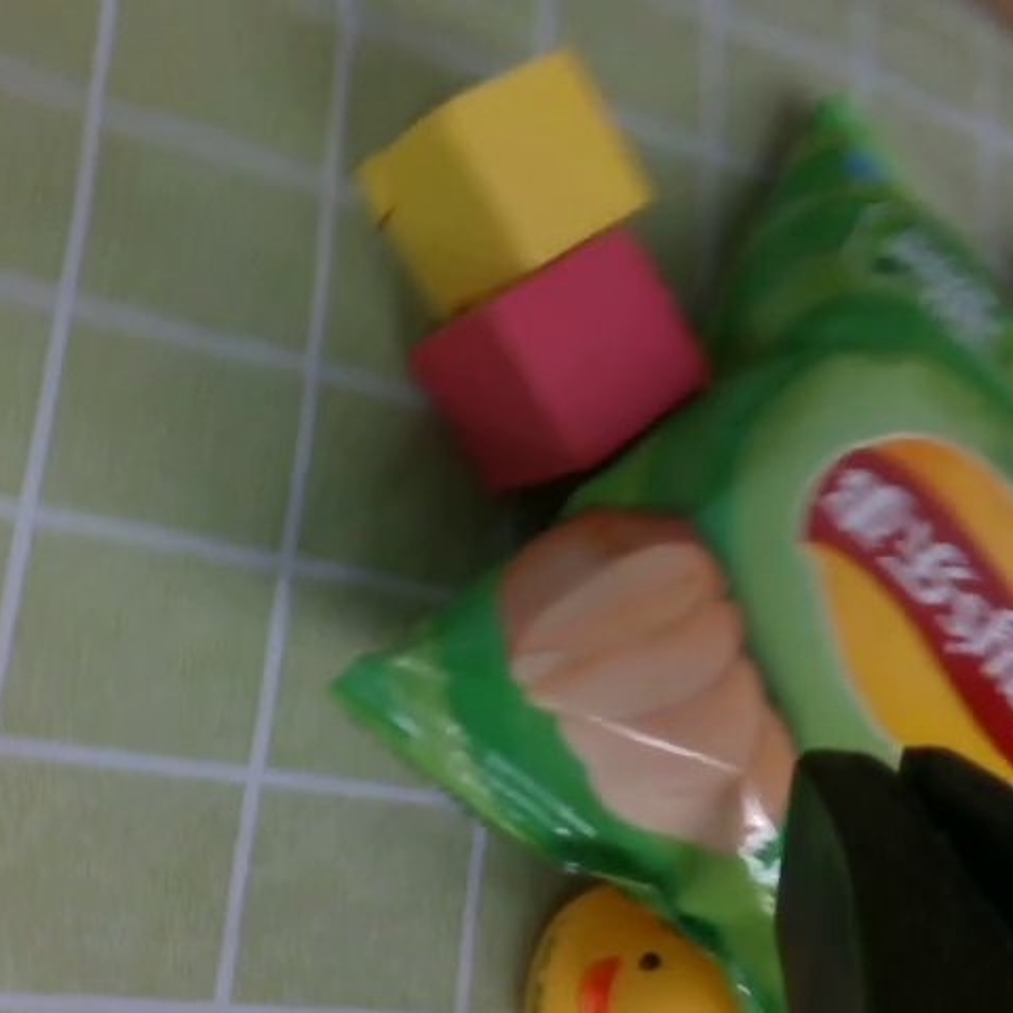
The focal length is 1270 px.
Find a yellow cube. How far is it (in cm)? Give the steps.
Position in the image: (518, 169)
Edges: (394, 243), (609, 116)
Apparent size = √((609 − 394)² + (243 − 116)²) = 250 px
Real size ≈ 4.9 cm
Depth = focal length × real size / apparent size = 1270 × 4.9 / 250 = 24.9 cm
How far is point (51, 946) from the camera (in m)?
0.209
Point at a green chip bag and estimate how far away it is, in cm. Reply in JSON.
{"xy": [824, 560], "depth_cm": 21.4}
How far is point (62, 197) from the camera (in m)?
0.232
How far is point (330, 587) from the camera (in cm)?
24.2
